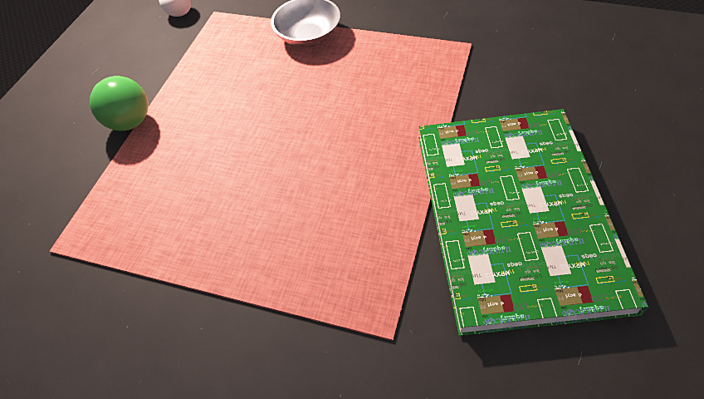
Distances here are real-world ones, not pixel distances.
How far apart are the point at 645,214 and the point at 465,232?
164 mm

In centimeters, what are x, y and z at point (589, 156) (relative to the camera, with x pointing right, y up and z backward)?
(22.7, 4.1, -52.4)

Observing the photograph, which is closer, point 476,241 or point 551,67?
point 476,241

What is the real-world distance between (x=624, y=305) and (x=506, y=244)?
0.319ft

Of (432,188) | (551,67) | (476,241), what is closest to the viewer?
(476,241)

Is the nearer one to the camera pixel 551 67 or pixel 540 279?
pixel 540 279

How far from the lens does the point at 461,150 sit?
515 mm

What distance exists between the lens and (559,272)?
1.428ft

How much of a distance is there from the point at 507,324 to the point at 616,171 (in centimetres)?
19.6

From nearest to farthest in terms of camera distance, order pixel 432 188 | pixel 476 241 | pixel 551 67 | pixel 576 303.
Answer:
1. pixel 576 303
2. pixel 476 241
3. pixel 432 188
4. pixel 551 67

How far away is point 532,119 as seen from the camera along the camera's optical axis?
530 mm

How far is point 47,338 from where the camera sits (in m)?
0.462

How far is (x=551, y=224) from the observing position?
1.513 ft

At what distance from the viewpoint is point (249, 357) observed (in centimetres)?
43.7

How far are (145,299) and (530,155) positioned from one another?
368mm

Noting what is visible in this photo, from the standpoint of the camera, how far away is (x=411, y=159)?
0.536m

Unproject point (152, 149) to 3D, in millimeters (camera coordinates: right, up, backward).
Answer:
(-209, 53, -573)

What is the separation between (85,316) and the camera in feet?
1.545

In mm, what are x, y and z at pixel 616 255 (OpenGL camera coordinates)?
(212, -45, -439)

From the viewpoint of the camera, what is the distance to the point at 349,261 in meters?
0.477

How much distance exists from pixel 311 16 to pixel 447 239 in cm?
35.5

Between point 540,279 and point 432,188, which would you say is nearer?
point 540,279

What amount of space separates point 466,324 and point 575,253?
0.362 feet
